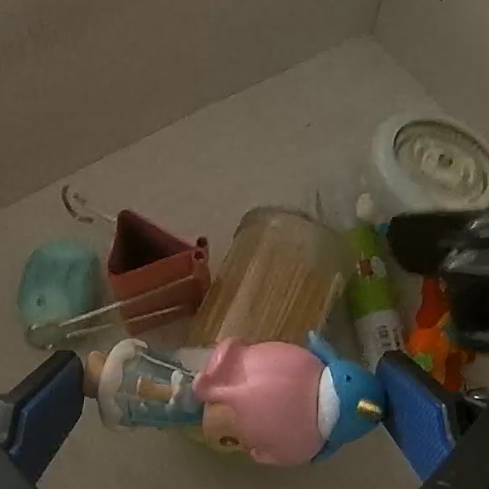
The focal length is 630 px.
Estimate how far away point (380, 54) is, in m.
0.307
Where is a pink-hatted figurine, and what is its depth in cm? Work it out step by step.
Position in the image: (284, 404)
Opposite edges: (99, 404), (384, 398)
Size in pixels = √((384 - 99)² + (404 - 398)²) = 285 px
Physical size ≈ 6.3 cm
Depth = focal length × physical size / size in pixels = 630 × 6.3 / 285 = 13.9 cm
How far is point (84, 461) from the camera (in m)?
0.202
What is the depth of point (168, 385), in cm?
13.5
